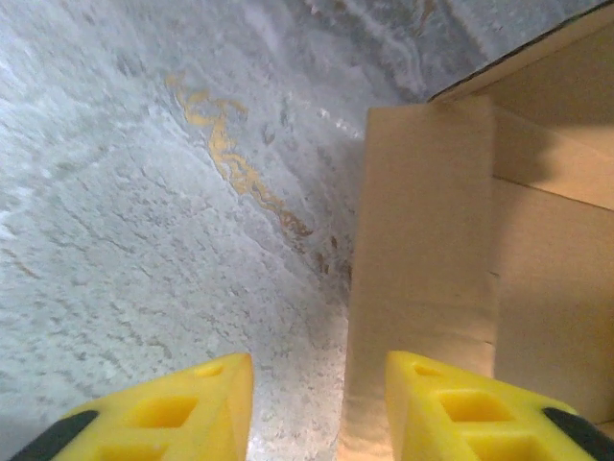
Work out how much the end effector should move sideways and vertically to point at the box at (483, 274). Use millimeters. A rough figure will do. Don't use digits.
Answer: right: forty-five millimetres; up: seventeen millimetres
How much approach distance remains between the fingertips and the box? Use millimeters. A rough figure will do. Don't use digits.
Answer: nineteen millimetres
